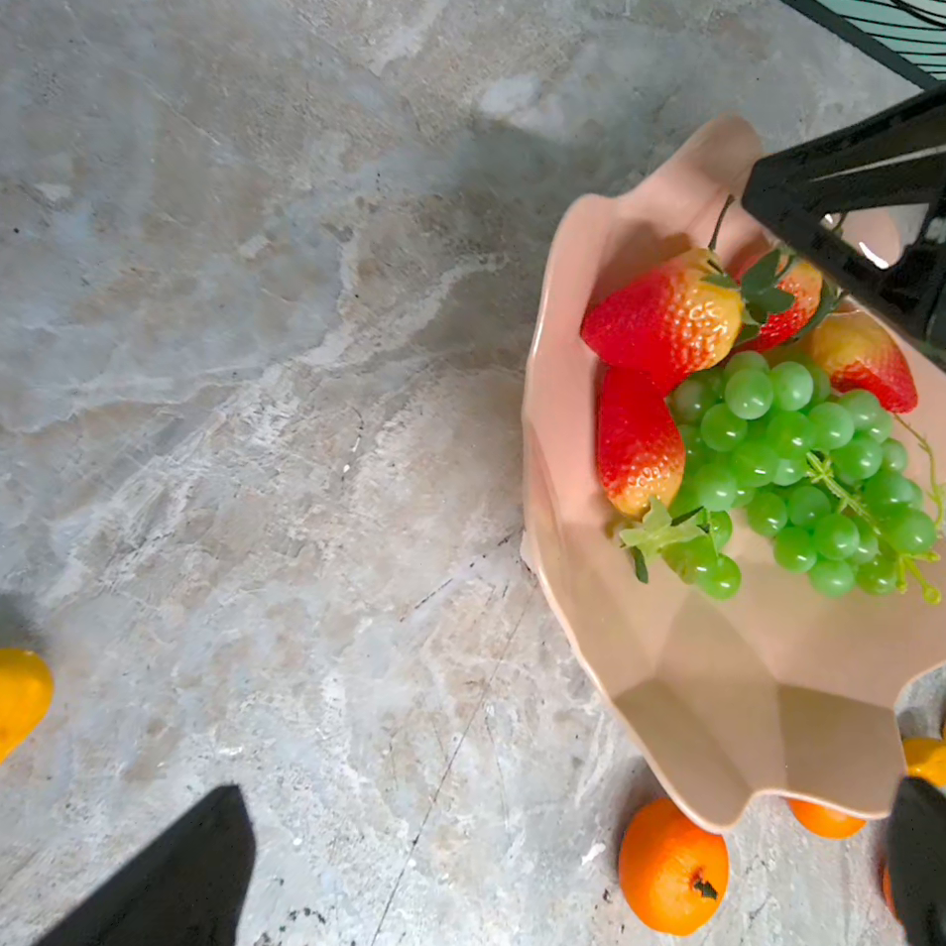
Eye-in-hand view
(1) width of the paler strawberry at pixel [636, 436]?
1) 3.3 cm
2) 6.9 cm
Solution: 1) 3.3 cm
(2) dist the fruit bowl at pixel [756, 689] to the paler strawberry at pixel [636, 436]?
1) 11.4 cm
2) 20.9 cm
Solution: 1) 11.4 cm
